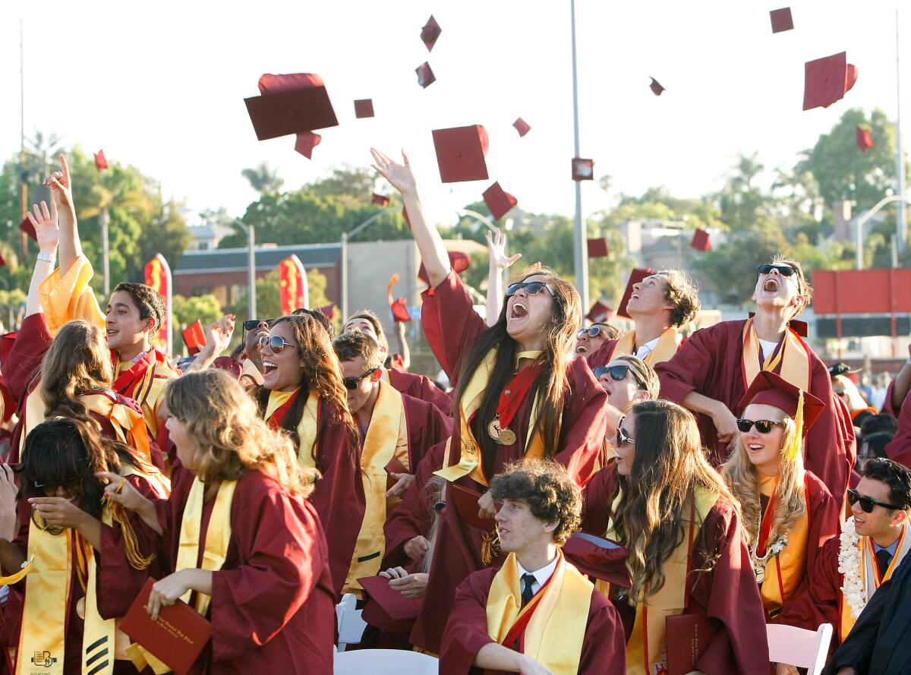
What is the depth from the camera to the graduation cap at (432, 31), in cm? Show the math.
Edge pixels: (432, 14), (428, 51)
True size across the line of sight: about 28.5 cm
Size in the image = sqrt((432 - 428)^2 + (51 - 14)^2) = 37 px
Focal length: about 1220 px
Depth = focal length * true size / size in the image = 1220 * 28.5 / 37 = 939.7 cm
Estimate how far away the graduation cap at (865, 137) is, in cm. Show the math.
Edge pixels: (861, 124), (866, 150)
True size across the line of sight: about 27.9 cm
Size in the image = sqrt((866 - 861)^2 + (150 - 124)^2) = 26 px
Depth = focal length * true size / size in the image = 1220 * 27.9 / 26 = 1309.2 cm
